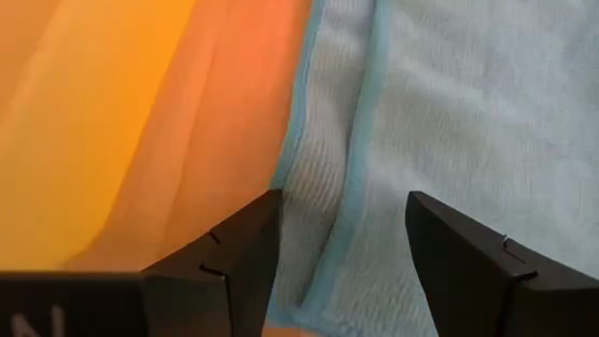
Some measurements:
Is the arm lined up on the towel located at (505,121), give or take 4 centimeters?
no

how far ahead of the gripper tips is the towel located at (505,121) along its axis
Still 0.037 meters.

